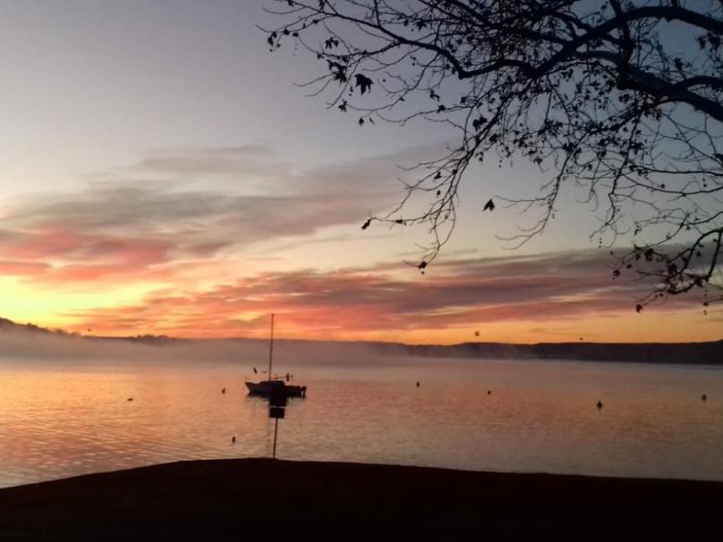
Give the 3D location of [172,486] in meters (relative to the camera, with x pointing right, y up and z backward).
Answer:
(-3.89, -4.44, -16.11)

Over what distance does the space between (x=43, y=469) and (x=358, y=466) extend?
22.7m

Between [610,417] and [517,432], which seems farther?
[610,417]

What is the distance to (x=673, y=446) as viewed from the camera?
55.3 meters

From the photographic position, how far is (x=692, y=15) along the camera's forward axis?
8.83 m

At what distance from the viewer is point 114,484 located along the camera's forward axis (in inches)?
660

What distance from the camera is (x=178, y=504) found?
1401 cm

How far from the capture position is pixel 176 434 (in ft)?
177

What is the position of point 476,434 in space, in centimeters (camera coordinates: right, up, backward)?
(848, -1205, -5770)

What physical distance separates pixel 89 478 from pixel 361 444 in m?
33.0

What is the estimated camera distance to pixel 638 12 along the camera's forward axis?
8.64 metres

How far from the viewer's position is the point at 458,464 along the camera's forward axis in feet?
131

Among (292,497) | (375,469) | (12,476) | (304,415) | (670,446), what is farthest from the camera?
(304,415)

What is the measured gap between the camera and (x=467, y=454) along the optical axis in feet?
148

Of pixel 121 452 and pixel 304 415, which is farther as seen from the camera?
pixel 304 415

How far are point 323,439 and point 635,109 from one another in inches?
1768

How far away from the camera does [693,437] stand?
204ft

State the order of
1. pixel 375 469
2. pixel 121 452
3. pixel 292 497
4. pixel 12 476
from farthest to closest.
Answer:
pixel 121 452, pixel 12 476, pixel 375 469, pixel 292 497

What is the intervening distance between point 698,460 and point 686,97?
4456 centimetres

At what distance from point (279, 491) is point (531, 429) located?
5151 centimetres

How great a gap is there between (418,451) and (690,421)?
4525cm

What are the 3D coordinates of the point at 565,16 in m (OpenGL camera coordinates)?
(2.31, 2.88, -8.92)

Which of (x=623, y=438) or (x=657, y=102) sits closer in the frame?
(x=657, y=102)
